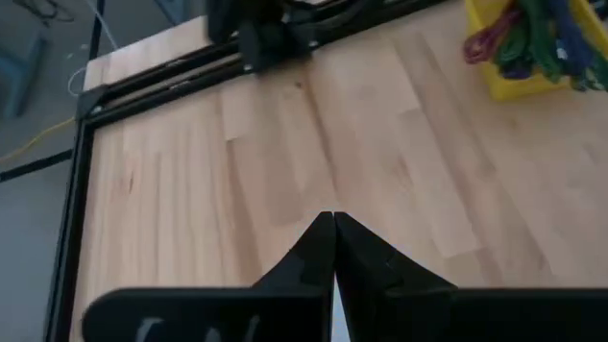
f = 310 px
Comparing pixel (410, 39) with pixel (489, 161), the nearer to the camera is pixel (489, 161).
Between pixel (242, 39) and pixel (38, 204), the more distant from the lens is pixel (38, 204).
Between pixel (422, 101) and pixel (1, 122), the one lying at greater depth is pixel (1, 122).
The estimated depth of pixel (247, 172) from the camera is 44 centimeters.
